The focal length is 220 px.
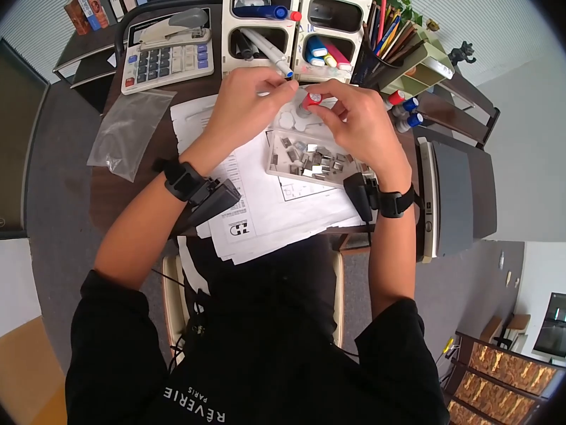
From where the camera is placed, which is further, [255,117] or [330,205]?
[330,205]

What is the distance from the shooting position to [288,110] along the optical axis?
0.304 metres

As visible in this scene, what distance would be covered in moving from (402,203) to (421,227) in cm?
37.7

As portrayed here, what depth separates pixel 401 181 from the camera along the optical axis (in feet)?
0.762

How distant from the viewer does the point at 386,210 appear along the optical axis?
0.257 meters

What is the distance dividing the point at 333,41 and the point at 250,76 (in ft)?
0.809

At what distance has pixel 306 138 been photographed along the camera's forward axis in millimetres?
311

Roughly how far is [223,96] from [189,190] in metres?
0.108

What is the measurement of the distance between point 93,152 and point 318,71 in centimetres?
37.9

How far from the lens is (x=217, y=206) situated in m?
0.251

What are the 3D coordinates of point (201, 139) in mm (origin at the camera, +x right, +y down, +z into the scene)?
(-85, -77, 210)

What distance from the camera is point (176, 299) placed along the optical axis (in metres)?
0.529

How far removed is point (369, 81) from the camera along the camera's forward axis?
1.098ft

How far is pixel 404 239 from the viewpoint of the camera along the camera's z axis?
27.8 cm

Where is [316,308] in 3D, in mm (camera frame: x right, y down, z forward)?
(83, 233, 489)

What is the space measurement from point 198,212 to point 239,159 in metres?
0.094

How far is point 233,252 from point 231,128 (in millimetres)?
162

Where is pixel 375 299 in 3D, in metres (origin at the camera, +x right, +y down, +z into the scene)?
(0.163, 0.152, 0.337)

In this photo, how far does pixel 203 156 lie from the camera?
8.15 inches
